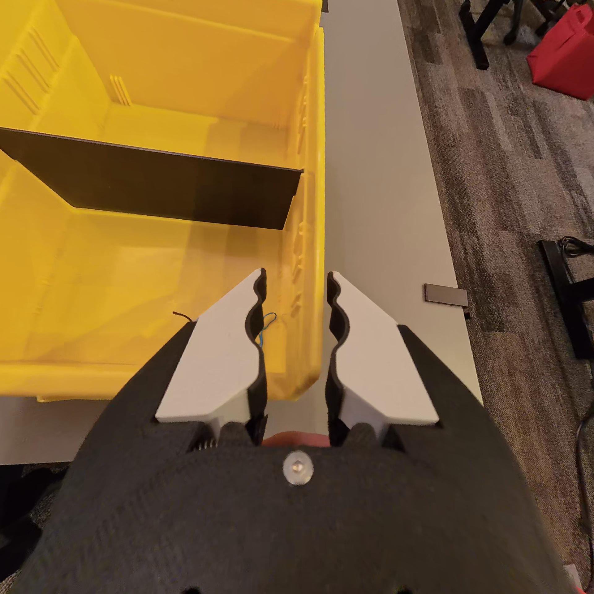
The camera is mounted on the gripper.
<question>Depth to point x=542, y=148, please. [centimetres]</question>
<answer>146.1 centimetres</answer>
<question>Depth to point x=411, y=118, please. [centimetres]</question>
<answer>32.2 centimetres</answer>
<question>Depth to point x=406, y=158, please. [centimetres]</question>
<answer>30.0 centimetres</answer>
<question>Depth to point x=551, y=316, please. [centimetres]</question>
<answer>110.8 centimetres</answer>
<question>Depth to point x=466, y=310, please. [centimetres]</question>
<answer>104.9 centimetres</answer>
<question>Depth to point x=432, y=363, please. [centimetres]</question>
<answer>7.8 centimetres</answer>
